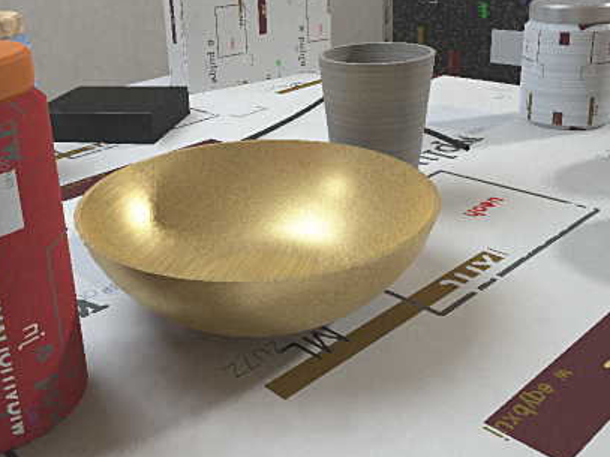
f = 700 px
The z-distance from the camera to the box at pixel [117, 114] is 0.605 m.
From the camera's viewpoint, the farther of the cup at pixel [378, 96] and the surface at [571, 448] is the cup at pixel [378, 96].
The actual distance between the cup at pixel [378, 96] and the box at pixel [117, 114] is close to 0.280 m.
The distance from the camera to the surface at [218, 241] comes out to 0.413 m.
